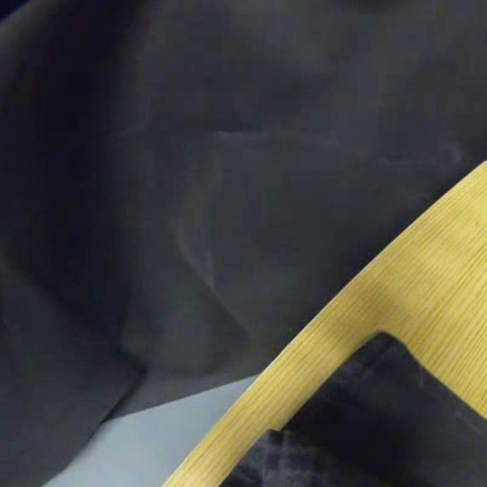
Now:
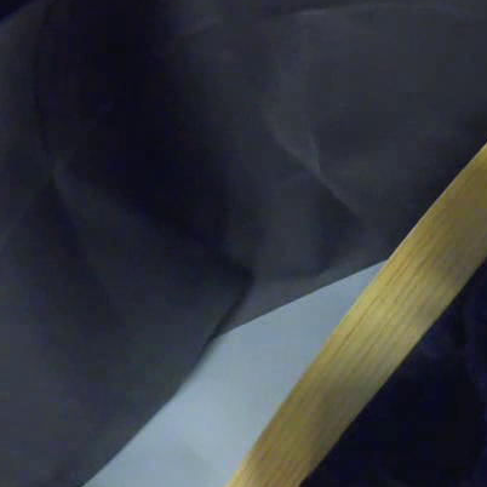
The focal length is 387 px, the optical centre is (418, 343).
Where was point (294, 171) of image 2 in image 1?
[192, 284]
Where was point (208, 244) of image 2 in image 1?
[113, 334]
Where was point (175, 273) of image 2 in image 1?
[82, 356]
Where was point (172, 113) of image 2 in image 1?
[100, 215]
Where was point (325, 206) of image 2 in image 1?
[214, 317]
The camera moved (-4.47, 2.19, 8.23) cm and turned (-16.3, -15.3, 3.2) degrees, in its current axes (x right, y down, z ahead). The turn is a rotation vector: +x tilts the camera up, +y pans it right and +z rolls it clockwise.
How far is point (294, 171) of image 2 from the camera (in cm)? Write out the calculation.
Same point in image 1: (192, 284)
Lens distortion: too large to triangulate
Estimated depth ≈ 43.8 cm
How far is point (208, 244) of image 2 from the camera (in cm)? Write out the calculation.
Same point in image 1: (113, 334)
Lens distortion: too large to triangulate
Estimated depth ≈ 51.5 cm
